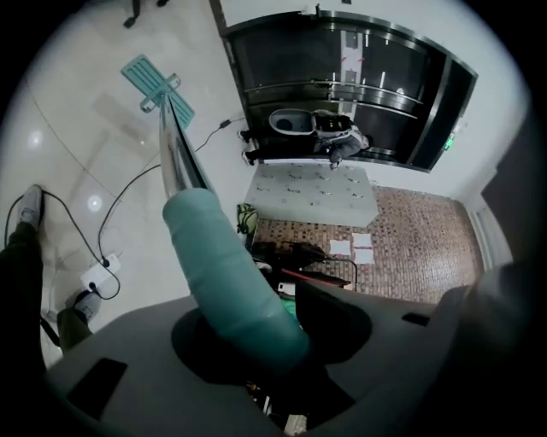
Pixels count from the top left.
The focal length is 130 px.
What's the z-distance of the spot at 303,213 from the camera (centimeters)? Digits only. 171.8
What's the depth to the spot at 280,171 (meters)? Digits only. 1.949
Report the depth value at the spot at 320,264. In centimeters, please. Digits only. 159.5
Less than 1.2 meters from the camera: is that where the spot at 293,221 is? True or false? False
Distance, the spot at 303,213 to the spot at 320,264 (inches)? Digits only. 28.1
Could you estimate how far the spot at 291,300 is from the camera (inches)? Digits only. 40.9
